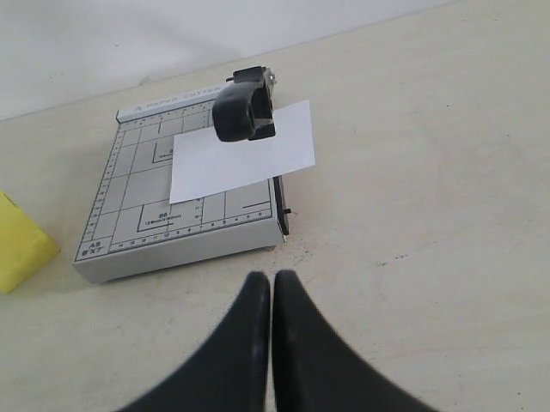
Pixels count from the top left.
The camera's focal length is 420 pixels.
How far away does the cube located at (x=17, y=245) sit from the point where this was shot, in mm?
392 mm.
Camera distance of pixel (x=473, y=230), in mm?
323 mm.
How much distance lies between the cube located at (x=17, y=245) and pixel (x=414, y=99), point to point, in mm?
415 mm.
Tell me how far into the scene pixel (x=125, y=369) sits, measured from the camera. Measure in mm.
315 mm.
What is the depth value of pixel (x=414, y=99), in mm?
451 mm.
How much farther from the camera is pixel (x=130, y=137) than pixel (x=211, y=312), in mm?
139 mm.
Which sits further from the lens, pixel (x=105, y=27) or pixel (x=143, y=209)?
Pixel (x=105, y=27).
